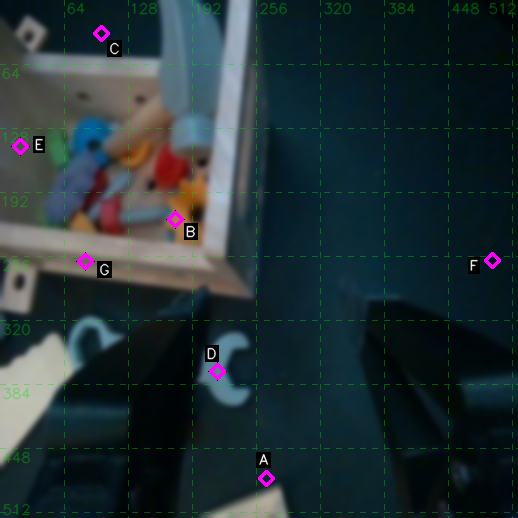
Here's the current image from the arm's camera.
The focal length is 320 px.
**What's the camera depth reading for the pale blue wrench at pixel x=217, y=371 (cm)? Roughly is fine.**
26 cm

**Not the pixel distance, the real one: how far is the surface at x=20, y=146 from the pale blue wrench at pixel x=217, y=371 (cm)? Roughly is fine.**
21 cm

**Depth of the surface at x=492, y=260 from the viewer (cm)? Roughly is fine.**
25 cm

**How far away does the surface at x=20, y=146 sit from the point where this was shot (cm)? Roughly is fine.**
25 cm

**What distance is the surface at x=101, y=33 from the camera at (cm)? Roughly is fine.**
33 cm

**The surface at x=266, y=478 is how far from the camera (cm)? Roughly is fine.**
25 cm

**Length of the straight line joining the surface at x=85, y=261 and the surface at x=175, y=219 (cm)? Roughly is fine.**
7 cm

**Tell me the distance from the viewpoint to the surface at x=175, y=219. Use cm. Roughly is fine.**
26 cm

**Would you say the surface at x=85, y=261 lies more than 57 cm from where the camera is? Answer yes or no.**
No

